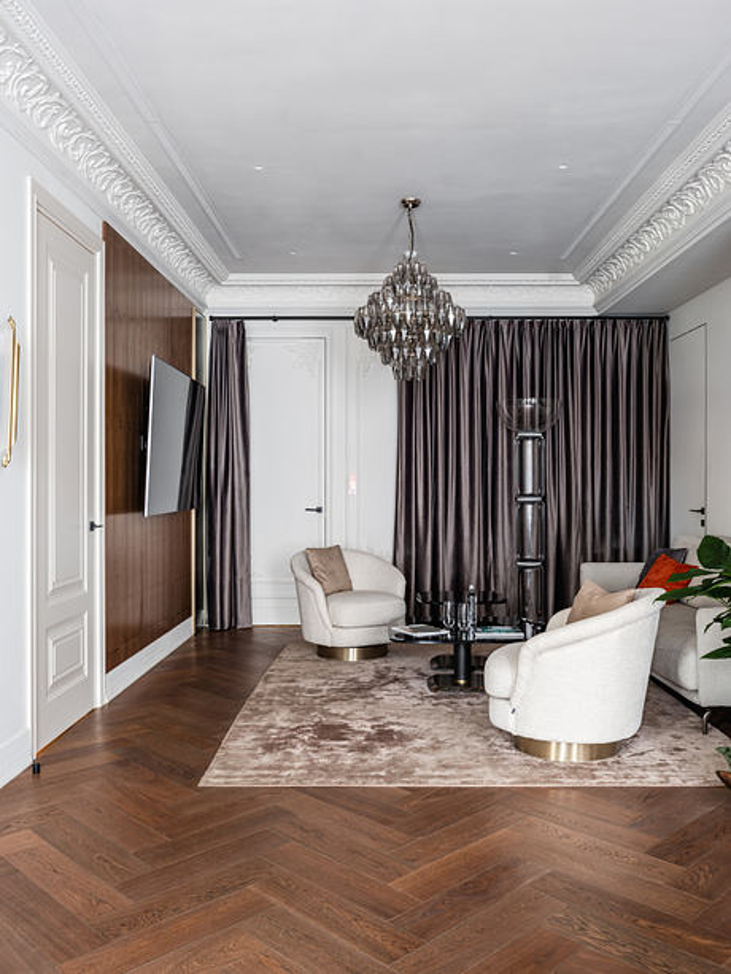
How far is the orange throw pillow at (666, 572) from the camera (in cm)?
490.6
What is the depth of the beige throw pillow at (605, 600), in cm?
361.7
